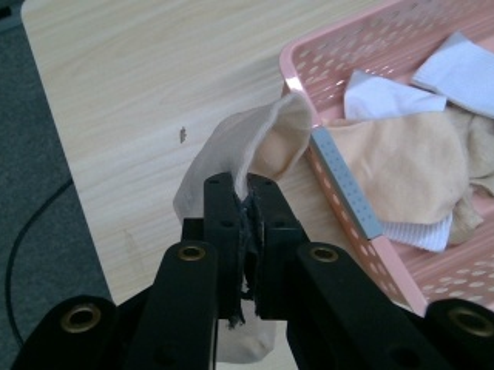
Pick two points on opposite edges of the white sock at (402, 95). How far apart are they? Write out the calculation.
True span ≈ 8.3 cm
Endpoints: (345, 95), (442, 95)
Span in the image = 442 − 345 = 97 px
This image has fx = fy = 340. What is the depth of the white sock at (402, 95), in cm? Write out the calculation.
Distance = focal length × true span ÷ span in the image = 340 × 8.3 ÷ 97 = 29.1 cm
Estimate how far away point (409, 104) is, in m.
0.29
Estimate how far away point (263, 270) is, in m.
0.08
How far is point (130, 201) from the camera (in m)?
0.31
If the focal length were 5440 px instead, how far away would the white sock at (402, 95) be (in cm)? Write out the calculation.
Distance = focal length × true span ÷ span in the image = 5440 × 8.3 ÷ 97 = 465.5 cm
